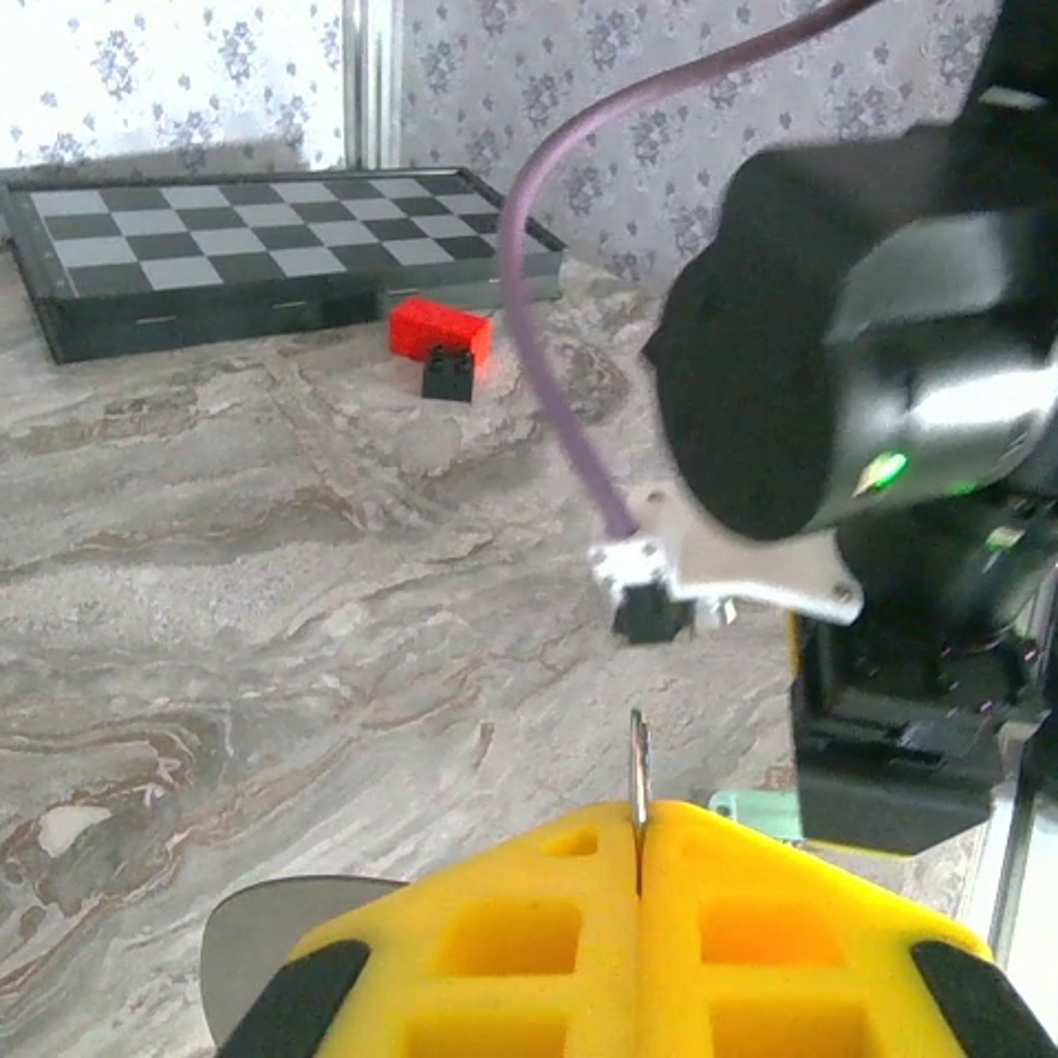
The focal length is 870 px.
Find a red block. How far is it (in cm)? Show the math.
Pixel: (424, 325)
Edge pixels: (388, 326), (491, 337)
Apparent size = sqrt((491 - 388)^2 + (337 - 326)^2) = 104 px
Actual size ≈ 6.9 cm
Distance = focal length * actual size / apparent size = 870 * 6.9 / 104 = 57.7 cm
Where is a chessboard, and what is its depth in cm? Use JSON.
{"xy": [135, 265], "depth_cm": 53.0}
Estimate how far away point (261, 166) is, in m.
0.80
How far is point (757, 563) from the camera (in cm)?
24.3
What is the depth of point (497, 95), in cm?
81.7
